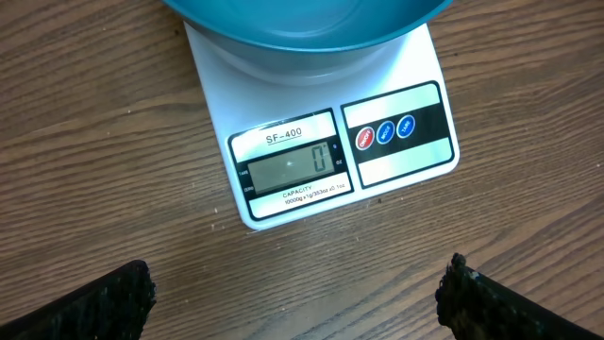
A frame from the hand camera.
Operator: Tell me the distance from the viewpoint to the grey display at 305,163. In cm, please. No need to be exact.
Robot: 20 centimeters or so.
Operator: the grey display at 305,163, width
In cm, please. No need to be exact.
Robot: Something like 2 centimeters.
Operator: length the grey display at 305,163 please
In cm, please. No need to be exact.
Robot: Around 5 centimeters long.
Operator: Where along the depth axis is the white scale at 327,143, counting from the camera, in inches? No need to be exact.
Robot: I'd say 8 inches.
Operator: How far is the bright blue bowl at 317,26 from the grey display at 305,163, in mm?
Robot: roughly 87 millimeters
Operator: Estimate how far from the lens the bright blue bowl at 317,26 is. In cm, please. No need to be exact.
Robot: About 19 centimeters.
